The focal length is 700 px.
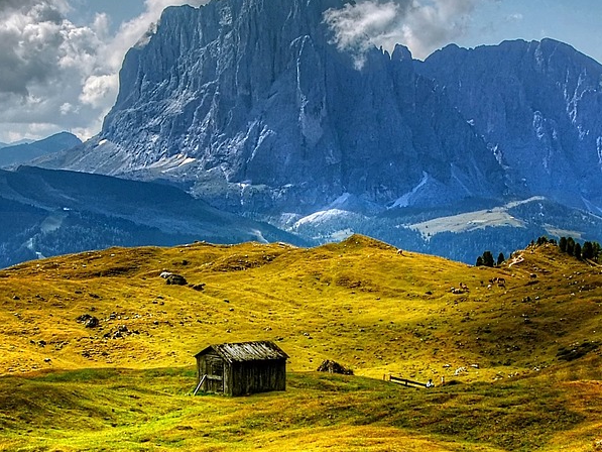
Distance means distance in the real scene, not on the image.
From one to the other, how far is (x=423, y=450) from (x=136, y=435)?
28721mm

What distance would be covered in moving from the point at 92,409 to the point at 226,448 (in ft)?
71.5

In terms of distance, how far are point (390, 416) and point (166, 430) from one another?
23171mm

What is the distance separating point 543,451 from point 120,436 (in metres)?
39.1

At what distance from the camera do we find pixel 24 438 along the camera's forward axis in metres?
64.8

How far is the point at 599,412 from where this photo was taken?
222 ft

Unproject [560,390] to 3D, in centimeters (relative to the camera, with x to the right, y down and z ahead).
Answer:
(2815, 1807, 7584)

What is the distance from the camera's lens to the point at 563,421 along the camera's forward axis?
65.8m

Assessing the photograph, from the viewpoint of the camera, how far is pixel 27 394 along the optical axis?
77.6 meters

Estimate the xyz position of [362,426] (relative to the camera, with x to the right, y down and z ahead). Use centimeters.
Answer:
(612, 2013, 6955)

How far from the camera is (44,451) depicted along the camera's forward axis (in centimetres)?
5977

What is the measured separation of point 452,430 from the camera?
66.3m

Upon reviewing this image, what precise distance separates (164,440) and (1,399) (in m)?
21.1

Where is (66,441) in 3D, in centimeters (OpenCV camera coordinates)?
(-2187, 2015, 6466)

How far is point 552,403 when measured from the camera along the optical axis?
71328 mm

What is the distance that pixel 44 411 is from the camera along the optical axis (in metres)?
74.8

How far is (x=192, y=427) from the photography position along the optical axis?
73.0 m
